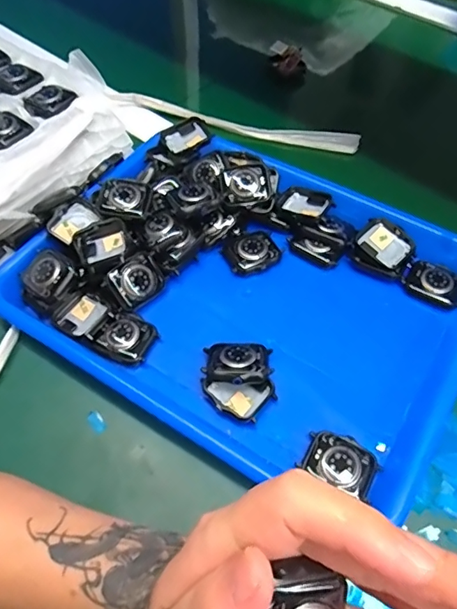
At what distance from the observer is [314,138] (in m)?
0.501

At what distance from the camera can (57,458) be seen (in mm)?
331

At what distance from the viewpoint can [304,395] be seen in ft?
1.133

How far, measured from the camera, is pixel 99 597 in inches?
8.70

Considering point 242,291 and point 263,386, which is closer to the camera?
point 263,386

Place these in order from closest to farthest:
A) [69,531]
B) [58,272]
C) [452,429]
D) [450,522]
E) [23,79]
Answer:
[69,531]
[450,522]
[452,429]
[58,272]
[23,79]

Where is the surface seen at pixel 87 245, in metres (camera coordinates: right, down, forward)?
(-0.111, -0.046, 0.385)

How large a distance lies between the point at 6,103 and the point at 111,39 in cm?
55.6

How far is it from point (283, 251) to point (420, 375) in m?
0.145

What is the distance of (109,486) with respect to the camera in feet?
1.055

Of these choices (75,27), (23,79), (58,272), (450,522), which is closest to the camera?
(450,522)

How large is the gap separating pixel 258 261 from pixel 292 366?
0.306 ft

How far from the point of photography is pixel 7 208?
1.327 ft

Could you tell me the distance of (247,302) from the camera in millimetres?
385

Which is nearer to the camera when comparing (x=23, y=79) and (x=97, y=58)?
(x=23, y=79)

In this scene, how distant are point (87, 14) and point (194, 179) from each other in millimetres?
618

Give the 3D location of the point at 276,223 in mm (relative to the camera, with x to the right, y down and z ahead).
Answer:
(43, -72, 426)

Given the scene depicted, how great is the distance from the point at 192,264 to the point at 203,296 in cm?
3.1

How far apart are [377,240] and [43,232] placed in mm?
273

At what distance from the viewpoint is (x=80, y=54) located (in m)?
0.498

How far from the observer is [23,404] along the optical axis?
1.162 ft

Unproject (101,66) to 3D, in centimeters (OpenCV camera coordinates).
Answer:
(-23.7, -44.4, 91.3)
